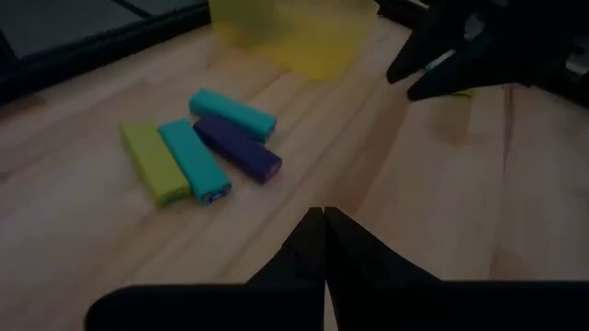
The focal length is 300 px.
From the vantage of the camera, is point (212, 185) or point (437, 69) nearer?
point (437, 69)

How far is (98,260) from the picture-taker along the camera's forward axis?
0.573 feet

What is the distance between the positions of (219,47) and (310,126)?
15.6 centimetres

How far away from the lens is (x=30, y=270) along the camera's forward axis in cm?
16.4

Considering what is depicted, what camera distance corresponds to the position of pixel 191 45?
1.116ft

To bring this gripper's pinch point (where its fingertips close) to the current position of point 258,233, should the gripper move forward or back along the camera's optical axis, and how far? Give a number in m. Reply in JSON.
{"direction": "forward", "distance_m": 0.099}

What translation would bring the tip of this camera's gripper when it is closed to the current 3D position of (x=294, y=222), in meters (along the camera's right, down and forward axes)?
(-0.012, 0.020, 0.110)

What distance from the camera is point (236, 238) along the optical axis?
0.664ft

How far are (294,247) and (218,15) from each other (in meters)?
0.357

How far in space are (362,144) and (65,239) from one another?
0.242m

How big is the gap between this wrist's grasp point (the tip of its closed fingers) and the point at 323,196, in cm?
13.2

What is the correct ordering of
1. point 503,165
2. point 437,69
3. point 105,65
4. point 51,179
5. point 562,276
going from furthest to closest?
point 503,165 > point 105,65 > point 562,276 > point 51,179 > point 437,69

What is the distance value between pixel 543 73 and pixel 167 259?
25.4 centimetres

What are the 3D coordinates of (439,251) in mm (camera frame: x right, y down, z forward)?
(111, 65, 230)

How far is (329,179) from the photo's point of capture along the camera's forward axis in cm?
25.4

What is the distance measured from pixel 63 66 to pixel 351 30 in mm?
274

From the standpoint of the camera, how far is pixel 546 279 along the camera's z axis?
0.234 metres

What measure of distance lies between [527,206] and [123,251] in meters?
0.345

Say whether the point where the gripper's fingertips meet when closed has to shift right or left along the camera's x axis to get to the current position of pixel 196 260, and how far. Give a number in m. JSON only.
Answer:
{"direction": "left", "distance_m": 0.073}

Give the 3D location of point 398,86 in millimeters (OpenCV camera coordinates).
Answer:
(129, -104, 378)

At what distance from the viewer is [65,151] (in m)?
0.218

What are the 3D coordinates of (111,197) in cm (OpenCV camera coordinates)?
(-12.6, 2.0, 20.2)

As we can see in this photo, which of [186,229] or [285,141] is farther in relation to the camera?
[285,141]

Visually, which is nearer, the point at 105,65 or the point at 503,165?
the point at 105,65

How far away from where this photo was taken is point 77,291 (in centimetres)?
16.2

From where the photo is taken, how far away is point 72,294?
6.34 inches

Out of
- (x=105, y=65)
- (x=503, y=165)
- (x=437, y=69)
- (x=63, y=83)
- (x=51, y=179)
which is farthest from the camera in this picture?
(x=503, y=165)
